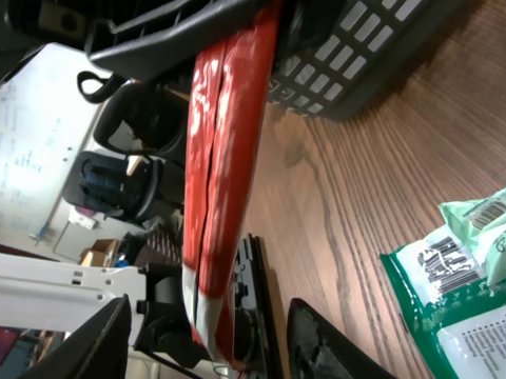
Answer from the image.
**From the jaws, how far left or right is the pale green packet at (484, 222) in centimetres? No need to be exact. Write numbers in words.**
Right by eighteen centimetres

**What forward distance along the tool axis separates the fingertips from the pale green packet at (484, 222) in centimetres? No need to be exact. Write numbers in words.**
Twelve centimetres

